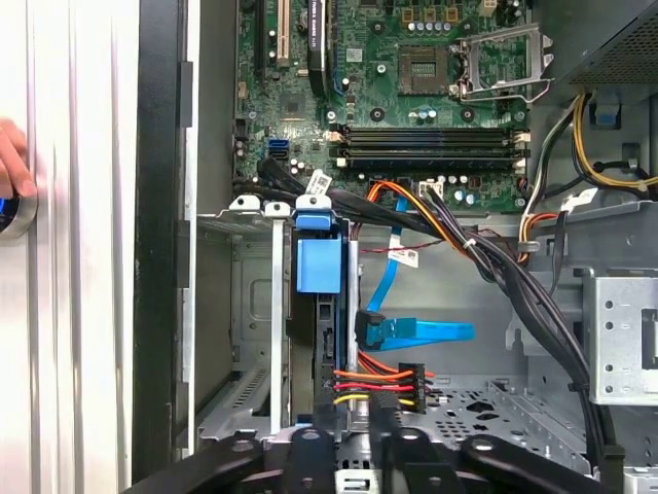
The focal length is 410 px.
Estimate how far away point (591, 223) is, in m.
0.25
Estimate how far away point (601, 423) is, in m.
0.21
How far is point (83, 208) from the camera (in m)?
0.37
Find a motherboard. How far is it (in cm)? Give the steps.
Position in the image: (348, 82)
Opposite edges: (235, 107), (526, 107)
Apparent size = 526 − 235 = 291 px
True size ≈ 24.7 cm
Distance from the camera = focal length × true size / apparent size = 410 × 24.7 / 291 = 34.8 cm
